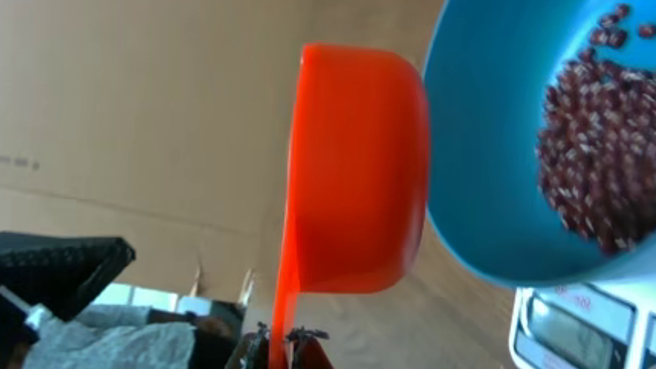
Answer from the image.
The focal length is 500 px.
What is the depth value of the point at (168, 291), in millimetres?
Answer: ~1000 mm
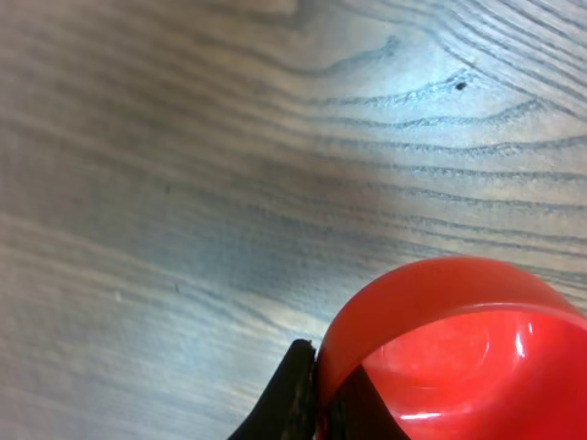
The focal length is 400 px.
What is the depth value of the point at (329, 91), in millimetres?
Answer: ~155 mm
